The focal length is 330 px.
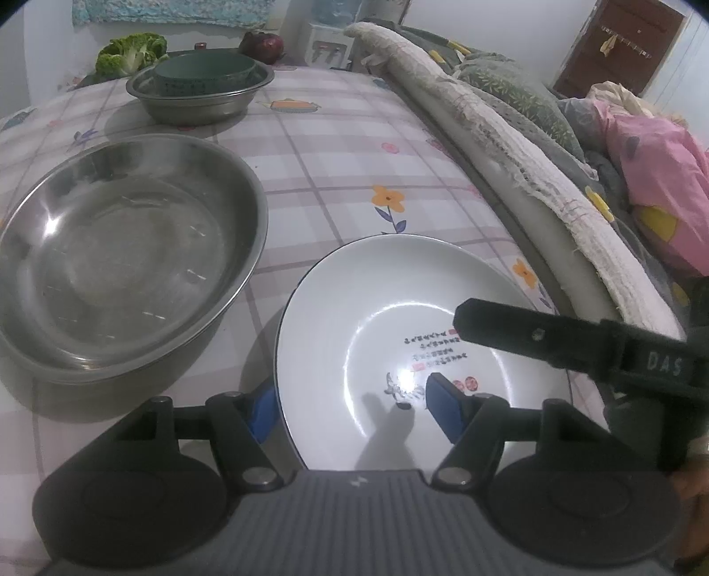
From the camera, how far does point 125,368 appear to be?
11.2 centimetres

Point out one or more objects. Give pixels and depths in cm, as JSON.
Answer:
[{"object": "dark red onion", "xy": [261, 41], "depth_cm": 47.5}, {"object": "dark green bowl", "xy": [200, 88], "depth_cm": 23.7}, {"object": "folded blanket", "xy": [510, 146], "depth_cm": 36.0}, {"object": "white plate", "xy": [390, 328], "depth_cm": 19.0}, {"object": "large empty steel bowl", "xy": [120, 253], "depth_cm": 17.6}]

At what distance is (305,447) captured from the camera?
0.125 metres

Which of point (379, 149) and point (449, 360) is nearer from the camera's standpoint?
point (449, 360)

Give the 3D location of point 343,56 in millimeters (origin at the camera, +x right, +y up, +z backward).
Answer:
(-74, 1424, -1536)

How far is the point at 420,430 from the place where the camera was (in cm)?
16.6

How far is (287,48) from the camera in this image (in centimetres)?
156.2

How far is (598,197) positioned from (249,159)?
1.515 feet

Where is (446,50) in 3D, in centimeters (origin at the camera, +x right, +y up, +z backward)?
(25.5, 70.6, -70.4)

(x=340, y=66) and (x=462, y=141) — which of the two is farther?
(x=340, y=66)

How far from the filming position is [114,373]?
10.8cm

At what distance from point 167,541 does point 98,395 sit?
0.458 feet

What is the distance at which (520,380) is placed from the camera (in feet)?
0.625

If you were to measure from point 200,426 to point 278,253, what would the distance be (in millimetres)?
147

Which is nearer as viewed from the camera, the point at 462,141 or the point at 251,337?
the point at 251,337

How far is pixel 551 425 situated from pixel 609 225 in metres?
0.425

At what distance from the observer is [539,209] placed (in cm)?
31.9

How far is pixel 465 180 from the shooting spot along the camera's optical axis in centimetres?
35.5
